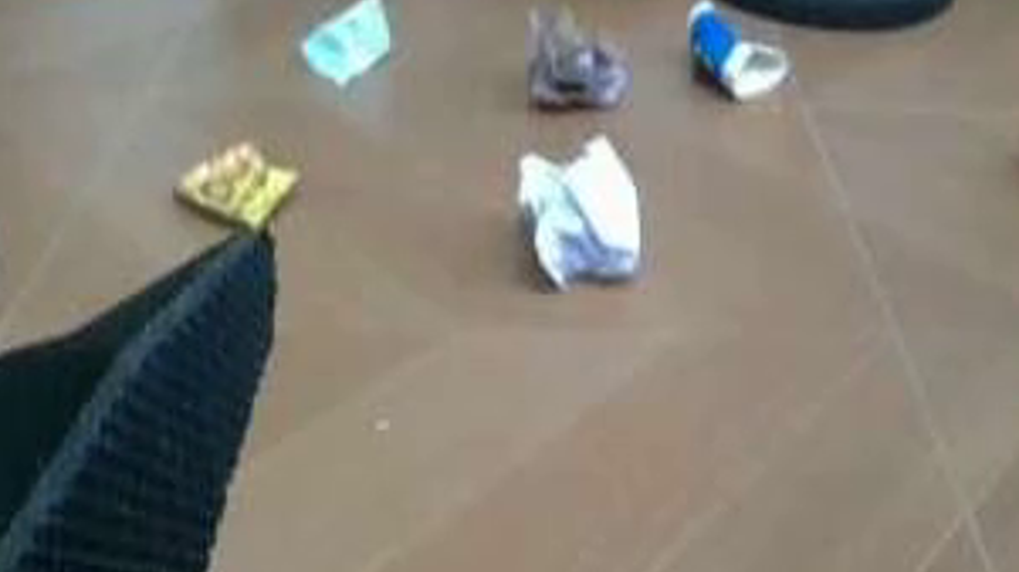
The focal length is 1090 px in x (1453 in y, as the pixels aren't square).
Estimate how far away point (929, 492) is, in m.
0.863
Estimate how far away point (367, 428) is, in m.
0.884
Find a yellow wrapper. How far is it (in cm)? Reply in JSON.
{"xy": [238, 187], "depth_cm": 111.0}
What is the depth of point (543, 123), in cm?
129.7
